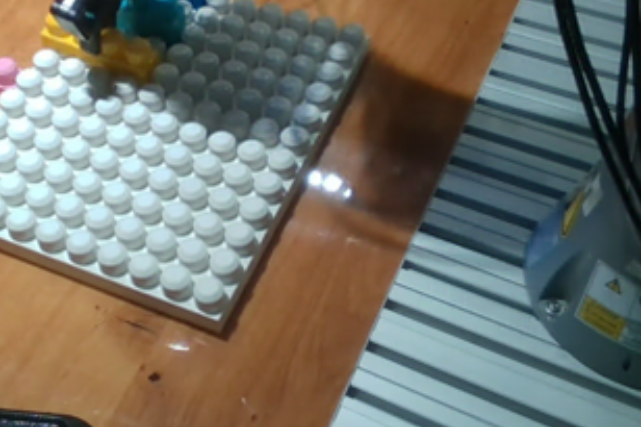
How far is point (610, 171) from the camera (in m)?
0.700
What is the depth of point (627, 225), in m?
0.691
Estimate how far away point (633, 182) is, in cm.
68.2
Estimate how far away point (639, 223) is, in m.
0.681
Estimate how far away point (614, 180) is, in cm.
69.6
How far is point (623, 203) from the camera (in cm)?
68.9
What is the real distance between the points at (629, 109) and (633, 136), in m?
0.023
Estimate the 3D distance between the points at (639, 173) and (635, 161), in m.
0.010
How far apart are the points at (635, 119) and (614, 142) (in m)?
0.022
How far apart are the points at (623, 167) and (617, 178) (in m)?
0.009
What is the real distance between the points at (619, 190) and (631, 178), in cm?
1.4
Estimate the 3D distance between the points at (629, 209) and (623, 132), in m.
0.057
